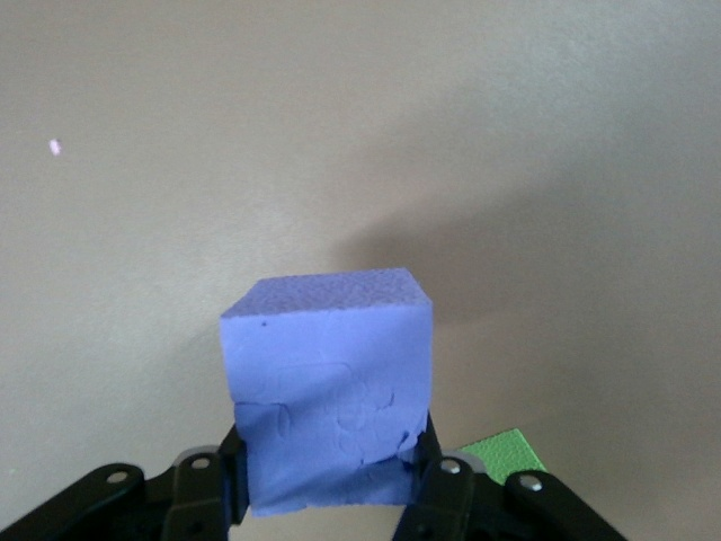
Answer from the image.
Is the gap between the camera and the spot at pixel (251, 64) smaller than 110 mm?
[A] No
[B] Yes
A
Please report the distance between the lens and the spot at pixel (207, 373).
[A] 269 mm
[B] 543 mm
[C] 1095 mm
A
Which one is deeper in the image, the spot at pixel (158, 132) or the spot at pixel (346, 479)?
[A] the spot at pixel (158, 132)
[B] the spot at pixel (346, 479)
A
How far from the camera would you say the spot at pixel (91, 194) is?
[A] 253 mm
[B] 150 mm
A
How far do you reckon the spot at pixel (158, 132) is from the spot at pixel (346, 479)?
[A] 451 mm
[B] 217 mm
B
